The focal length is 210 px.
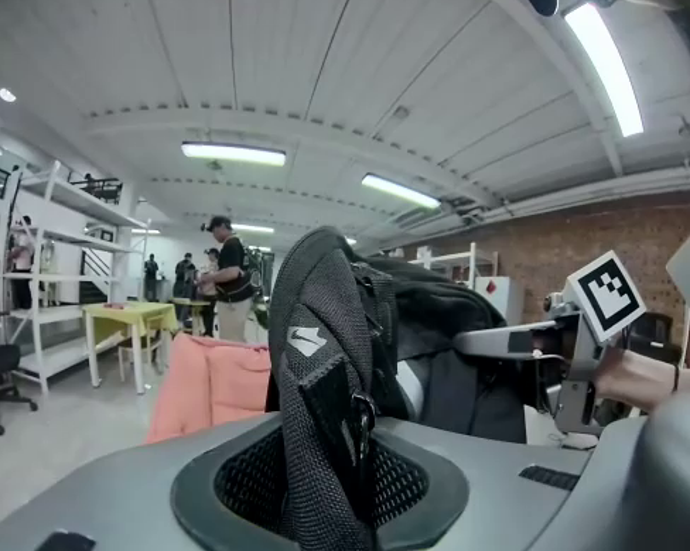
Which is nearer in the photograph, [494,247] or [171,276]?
[494,247]

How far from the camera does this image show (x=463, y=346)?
7.96 inches

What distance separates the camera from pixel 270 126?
2016 mm

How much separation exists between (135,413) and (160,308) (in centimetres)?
104.3

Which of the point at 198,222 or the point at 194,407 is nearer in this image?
the point at 194,407

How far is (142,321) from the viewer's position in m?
1.255

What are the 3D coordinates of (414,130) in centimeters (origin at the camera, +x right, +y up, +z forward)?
(81.5, 163.1, 221.9)

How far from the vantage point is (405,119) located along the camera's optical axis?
207.2cm

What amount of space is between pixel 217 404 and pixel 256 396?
138 mm

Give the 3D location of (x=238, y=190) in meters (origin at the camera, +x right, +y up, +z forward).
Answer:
(-2.013, 1.731, 3.772)

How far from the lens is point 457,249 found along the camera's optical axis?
416.5 cm

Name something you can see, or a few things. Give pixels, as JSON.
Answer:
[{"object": "black mesh strap", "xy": [327, 483]}]

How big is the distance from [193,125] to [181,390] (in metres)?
2.604

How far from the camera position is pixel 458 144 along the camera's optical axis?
2321mm

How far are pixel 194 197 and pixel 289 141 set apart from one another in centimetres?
286.0

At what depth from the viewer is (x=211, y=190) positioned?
3684mm

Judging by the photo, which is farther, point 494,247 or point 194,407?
point 494,247

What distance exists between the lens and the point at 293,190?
3885 mm
